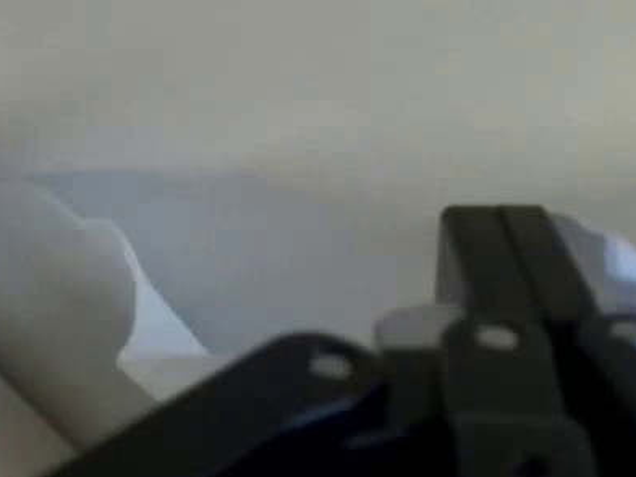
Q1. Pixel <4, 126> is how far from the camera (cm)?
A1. approx. 26.6 cm

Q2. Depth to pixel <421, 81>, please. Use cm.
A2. approx. 24.1 cm

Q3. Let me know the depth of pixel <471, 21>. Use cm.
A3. approx. 23.0 cm

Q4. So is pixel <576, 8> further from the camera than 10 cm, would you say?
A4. yes

